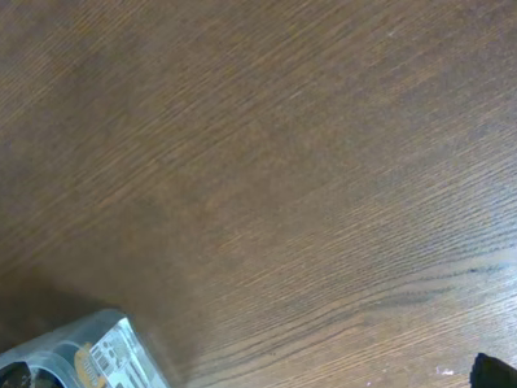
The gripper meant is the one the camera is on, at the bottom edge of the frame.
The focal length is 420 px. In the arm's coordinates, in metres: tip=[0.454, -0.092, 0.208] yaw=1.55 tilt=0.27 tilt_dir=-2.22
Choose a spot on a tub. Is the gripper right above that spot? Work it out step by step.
Tub: at (117, 376)
Spot straight below the gripper: (305, 203)
Gap right in the picture ~ -0.125 m
Gap up in the picture ~ -0.125 m
Picture right, in the arm's axes = (cos(yaw), sin(yaw)) = (cos(1.55), sin(1.55)) = (0.021, 1.000)
Picture up, in the arm's axes = (-sin(yaw), cos(yaw)) = (-1.000, 0.021)
Move = gap right * picture right + gap up * picture up = -0.125 * (0.021, 1.000) + (-0.125) * (-1.000, 0.021) = (0.122, -0.128) m
Goal = tip + move = (0.454, -0.092) + (0.122, -0.128) = (0.576, -0.220) m
Distance to move = sqrt(0.122**2 + (-0.128)**2) = 0.177 m
Lined up (within 0.02 m)? 0.177 >= 0.02, so no
